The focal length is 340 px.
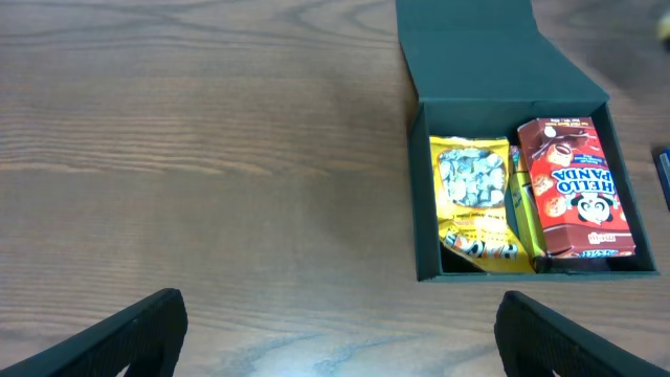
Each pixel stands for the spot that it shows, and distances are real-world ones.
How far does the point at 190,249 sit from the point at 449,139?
0.326m

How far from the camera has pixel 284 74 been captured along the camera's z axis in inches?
18.34

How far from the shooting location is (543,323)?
2.92 inches

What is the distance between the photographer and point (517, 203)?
1.234ft

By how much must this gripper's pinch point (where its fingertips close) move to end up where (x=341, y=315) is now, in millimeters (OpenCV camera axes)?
(5, 103, 271)

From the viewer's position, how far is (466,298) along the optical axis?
1.210 ft

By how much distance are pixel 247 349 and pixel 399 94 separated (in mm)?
356

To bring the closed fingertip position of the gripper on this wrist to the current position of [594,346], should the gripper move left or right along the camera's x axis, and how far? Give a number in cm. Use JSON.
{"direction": "right", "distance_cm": 4.9}

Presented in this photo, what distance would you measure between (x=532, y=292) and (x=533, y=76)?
243mm

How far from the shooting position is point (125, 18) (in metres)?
0.504

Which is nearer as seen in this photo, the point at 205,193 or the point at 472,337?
the point at 472,337

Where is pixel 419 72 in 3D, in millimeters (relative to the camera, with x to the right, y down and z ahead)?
(94, -136, 395)

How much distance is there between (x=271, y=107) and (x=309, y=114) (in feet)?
0.169

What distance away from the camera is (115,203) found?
411 mm

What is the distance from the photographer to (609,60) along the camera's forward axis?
1.525ft

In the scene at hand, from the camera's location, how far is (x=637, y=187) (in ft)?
1.330

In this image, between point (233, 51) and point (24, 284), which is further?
point (233, 51)

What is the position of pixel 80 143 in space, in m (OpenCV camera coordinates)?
(-0.336, -0.059, 0.438)

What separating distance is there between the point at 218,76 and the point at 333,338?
367mm

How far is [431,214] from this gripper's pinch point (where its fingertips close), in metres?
0.244

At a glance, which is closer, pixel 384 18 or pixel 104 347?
pixel 104 347

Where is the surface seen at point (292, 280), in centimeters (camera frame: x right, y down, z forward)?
(-5.1, 10.1, 37.9)

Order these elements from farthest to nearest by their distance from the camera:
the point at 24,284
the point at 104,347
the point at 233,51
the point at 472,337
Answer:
the point at 233,51, the point at 24,284, the point at 472,337, the point at 104,347

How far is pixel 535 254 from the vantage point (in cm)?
34.9

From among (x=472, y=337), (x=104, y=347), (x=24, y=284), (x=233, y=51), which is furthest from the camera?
(x=233, y=51)

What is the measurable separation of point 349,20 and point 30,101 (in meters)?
0.455

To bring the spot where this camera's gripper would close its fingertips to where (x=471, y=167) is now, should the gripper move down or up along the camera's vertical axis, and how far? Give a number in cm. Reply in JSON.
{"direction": "up", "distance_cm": 5.8}
